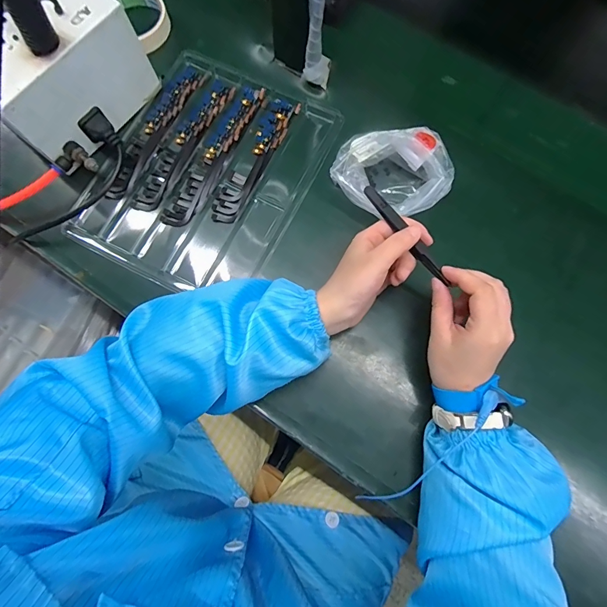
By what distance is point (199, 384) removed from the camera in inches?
12.95

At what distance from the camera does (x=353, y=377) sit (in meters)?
0.374

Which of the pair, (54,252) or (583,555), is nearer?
(583,555)

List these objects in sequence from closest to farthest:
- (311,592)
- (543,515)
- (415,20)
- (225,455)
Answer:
(543,515), (311,592), (225,455), (415,20)

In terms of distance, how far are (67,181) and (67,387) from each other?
10.93 inches

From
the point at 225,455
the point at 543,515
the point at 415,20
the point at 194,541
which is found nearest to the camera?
the point at 543,515

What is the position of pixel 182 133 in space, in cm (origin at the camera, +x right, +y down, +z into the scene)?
(-14.3, -20.1, 43.5)

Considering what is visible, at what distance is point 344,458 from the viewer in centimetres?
35.7

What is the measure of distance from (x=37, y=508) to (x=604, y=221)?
0.577m

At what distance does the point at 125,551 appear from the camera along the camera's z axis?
26.9 centimetres

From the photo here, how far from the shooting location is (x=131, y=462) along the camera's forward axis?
0.301 meters

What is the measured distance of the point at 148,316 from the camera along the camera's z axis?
34.6cm

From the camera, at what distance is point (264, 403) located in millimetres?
365

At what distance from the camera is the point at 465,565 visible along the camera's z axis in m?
0.294

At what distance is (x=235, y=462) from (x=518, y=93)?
0.606 meters

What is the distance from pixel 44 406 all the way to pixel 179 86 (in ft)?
1.281

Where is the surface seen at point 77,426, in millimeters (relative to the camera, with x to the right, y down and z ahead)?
(-162, 88, 264)

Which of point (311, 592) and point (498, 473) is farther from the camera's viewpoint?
point (311, 592)

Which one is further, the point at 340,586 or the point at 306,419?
the point at 340,586

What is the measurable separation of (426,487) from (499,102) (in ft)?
1.448

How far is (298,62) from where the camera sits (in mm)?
431

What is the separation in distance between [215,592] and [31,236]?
1.306ft

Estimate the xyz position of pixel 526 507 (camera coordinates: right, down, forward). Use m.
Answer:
(0.169, 0.155, 0.280)
